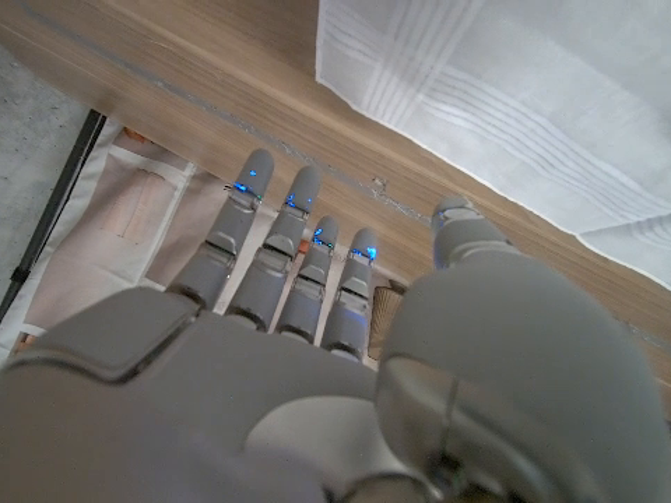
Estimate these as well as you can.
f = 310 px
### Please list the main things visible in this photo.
Grey robotic hand, white striped cloth, wooden surface, pale fabric with pockets

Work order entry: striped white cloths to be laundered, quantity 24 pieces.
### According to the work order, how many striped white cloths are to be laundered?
24 pieces

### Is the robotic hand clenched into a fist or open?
The robotic hand is open, with its fingers extended.

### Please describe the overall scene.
A grey robotic hand reaches out above a wood-grained surface. A white cloth with woven stripes lies on the surface at the upper right. Pale fabric with white edging is visible below and to the left, beside a dark bar and a grey area.

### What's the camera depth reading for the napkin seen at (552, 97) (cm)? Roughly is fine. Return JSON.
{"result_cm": 16}

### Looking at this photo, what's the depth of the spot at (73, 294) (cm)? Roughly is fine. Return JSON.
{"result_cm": 54}

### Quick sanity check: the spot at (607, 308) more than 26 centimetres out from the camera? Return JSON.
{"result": true}

